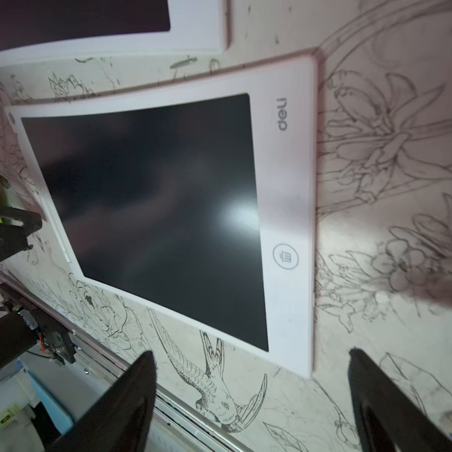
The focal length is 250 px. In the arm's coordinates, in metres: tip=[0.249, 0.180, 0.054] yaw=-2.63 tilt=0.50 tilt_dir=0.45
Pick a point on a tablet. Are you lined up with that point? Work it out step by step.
Tablet: pixel (173, 173)
Where the gripper would land: (297, 288)
Error right in the picture ≈ -0.078 m
Error up in the picture ≈ 0.049 m
Picture right, in the arm's axes = (cos(yaw), sin(yaw)) = (cos(-2.63), sin(-2.63)) = (-0.872, -0.490)
Picture up, in the arm's axes = (-sin(yaw), cos(yaw)) = (0.490, -0.872)
Move = error right × picture right + error up × picture up = -0.078 × (-0.872, -0.490) + 0.049 × (0.490, -0.872) = (0.092, -0.005) m
Goal = tip + move = (0.249, 0.180) + (0.092, -0.005) = (0.341, 0.175) m
Distance to move = √(0.092² + (-0.005)²) = 0.092 m
Lined up (within 0.02 m)? 0.092 ≥ 0.02, so no
